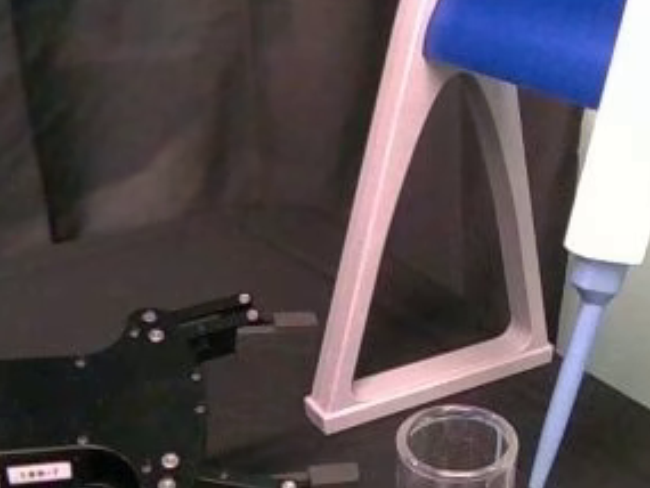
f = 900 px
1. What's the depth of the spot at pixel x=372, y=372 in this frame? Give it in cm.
about 56.3cm
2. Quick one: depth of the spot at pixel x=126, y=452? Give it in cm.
about 30.9cm
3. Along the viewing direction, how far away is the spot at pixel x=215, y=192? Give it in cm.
about 81.4cm
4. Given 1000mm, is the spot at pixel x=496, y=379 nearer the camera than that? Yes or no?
yes
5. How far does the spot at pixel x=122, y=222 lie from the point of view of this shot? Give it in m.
about 0.783m
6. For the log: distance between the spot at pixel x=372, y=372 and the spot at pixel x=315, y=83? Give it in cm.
about 32.9cm
